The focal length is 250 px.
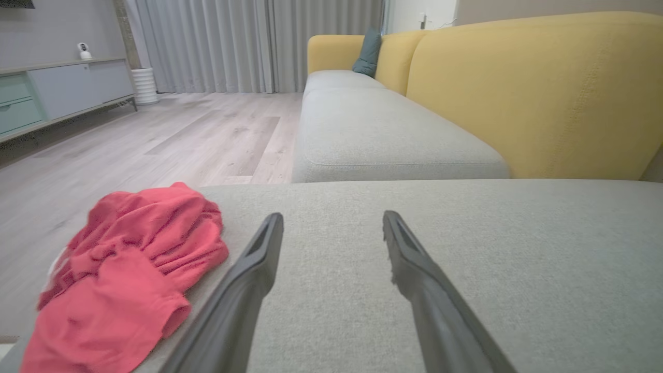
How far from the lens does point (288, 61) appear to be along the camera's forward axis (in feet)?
10.964

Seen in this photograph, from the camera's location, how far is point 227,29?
3.099 meters

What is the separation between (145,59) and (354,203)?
3.974 metres

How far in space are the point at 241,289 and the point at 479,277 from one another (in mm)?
250

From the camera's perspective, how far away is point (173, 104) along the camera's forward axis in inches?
107.98

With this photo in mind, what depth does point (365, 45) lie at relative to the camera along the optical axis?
2207 mm

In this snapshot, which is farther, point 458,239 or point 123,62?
point 123,62

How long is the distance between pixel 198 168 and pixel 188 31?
2.822 m

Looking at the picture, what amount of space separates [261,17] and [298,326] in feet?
12.281

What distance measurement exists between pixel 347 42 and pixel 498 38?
1993 millimetres

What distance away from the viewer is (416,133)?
2.301ft

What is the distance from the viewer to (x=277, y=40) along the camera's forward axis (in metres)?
3.208

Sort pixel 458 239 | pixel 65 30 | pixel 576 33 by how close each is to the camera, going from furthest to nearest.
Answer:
pixel 65 30, pixel 576 33, pixel 458 239

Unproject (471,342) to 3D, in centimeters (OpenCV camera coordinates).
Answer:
(3.1, 3.2, 5.4)

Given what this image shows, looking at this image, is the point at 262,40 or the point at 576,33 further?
the point at 262,40

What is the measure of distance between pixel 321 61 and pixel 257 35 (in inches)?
47.36

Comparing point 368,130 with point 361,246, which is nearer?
point 361,246

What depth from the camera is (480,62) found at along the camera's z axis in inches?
32.24

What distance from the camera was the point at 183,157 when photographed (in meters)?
1.470

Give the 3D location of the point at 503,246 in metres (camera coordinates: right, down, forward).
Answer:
(0.194, 0.056, 0.281)

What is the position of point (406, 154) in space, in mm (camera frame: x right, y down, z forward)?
(185, -106, 624)

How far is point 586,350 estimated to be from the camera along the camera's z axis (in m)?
0.185

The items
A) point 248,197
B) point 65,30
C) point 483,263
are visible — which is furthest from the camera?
point 65,30
